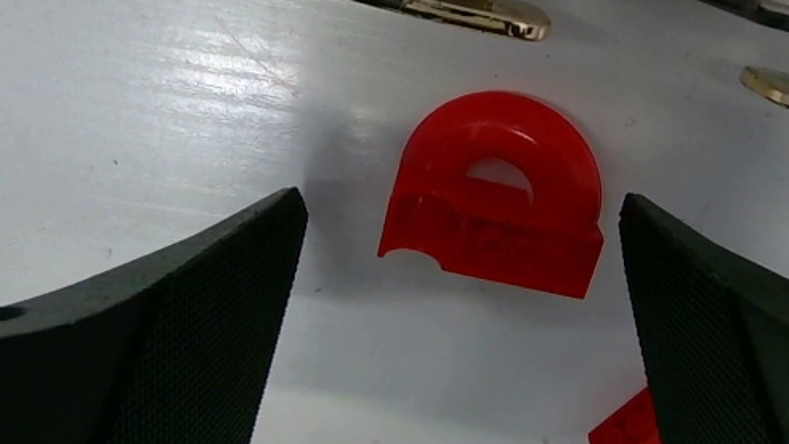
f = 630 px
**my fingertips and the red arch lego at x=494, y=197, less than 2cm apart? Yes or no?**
yes

